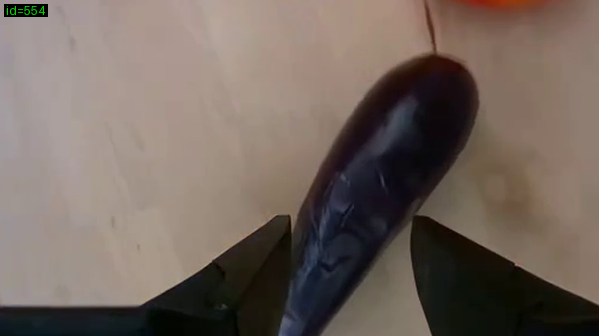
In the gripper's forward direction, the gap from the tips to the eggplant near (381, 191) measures 2.9 cm.
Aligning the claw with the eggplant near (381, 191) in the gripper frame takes 1.2 cm right and 0.1 cm up.
